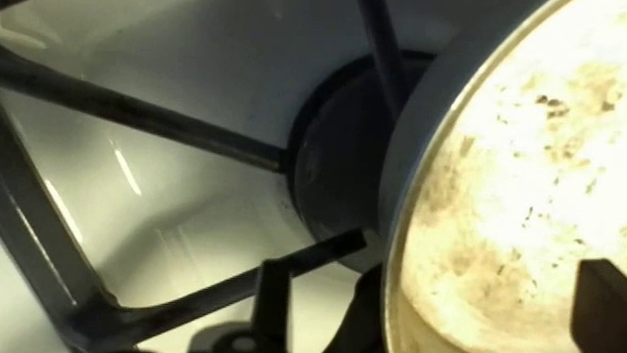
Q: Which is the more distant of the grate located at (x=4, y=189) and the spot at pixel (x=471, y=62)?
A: the grate located at (x=4, y=189)
